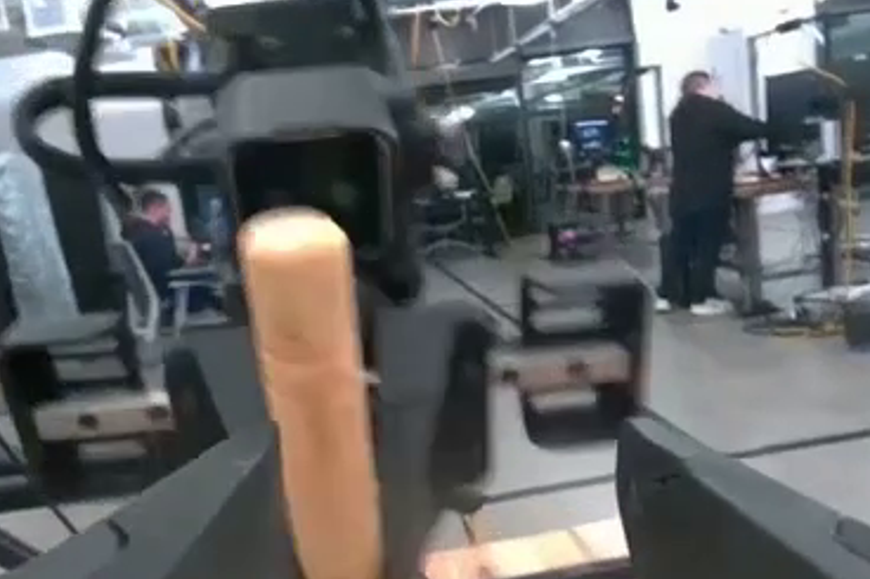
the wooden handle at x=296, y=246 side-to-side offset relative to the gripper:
Left by 24mm
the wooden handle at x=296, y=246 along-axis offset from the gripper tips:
26mm
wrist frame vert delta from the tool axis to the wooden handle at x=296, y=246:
Up by 23mm
